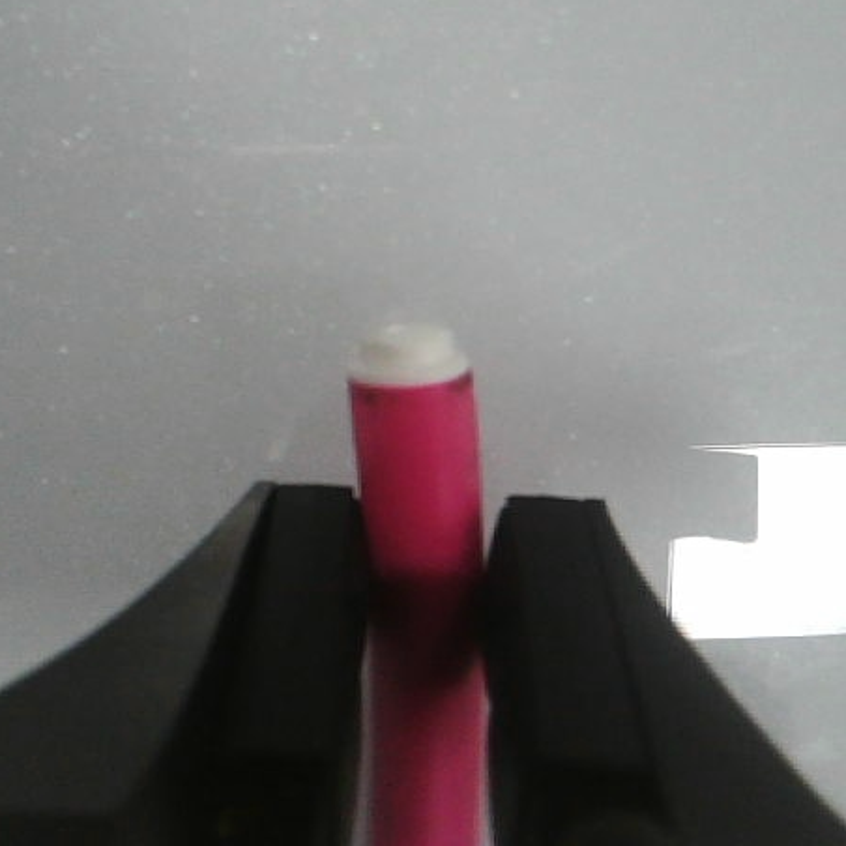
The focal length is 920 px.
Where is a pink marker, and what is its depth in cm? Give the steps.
Location: (410, 373)
Opposite edges: (375, 588), (478, 583)
Size in the image = sqrt((478 - 375)^2 + (588 - 583)^2) = 103 px
Real size ≈ 1.2 cm
Distance = focal length * real size / size in the image = 920 * 1.2 / 103 = 10.7 cm
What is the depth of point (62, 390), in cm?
14.7
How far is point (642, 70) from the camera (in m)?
0.144
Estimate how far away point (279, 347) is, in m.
0.148
